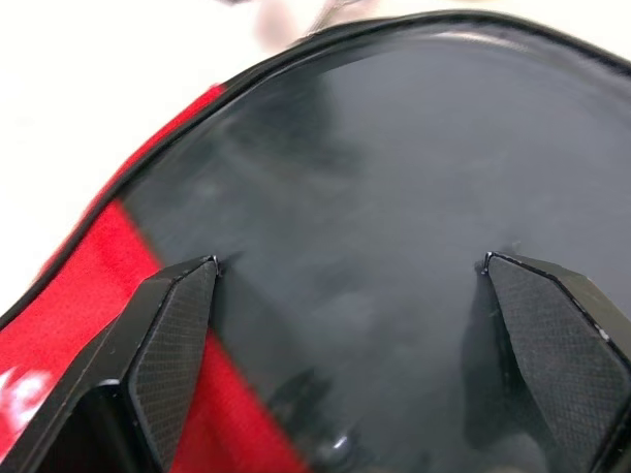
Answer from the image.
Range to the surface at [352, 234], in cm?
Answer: Close to 11.2 centimeters.
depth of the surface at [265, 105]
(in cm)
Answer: 12.7 centimeters from the camera.
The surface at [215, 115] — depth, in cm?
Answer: The depth is 12.4 centimeters.
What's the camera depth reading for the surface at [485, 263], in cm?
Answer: I'd say 10.5 centimeters.
